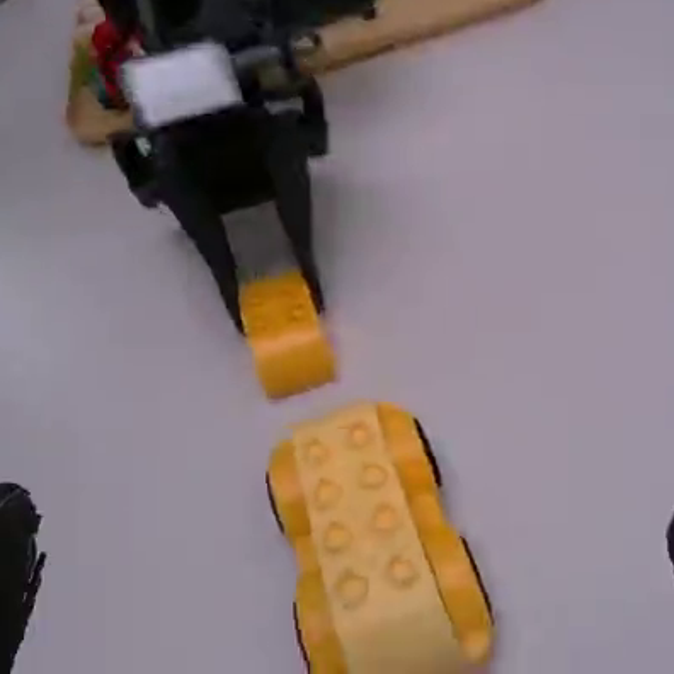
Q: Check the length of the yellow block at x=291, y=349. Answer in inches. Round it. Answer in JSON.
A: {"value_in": 2}
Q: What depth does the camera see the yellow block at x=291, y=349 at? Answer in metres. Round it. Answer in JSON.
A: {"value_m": 0.29}
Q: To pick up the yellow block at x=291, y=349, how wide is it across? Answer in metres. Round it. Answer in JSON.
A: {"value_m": 0.03}
